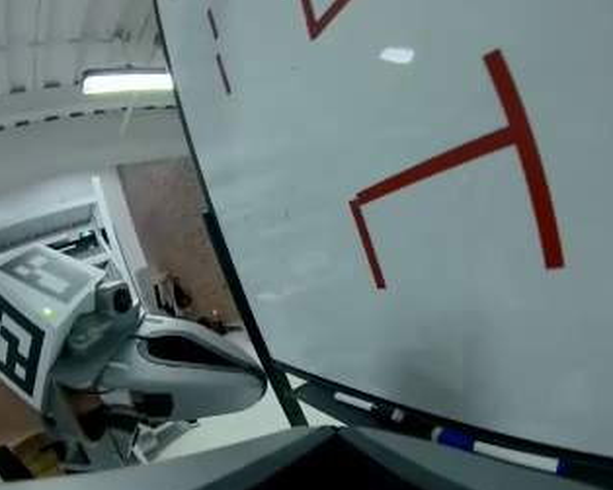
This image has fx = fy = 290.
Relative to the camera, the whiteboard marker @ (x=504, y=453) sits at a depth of 16.1 cm.
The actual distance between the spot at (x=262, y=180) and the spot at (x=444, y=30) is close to 26.1 cm.
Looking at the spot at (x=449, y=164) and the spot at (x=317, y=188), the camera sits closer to the spot at (x=449, y=164).
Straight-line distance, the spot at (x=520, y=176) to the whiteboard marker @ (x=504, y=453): 20.2 cm.
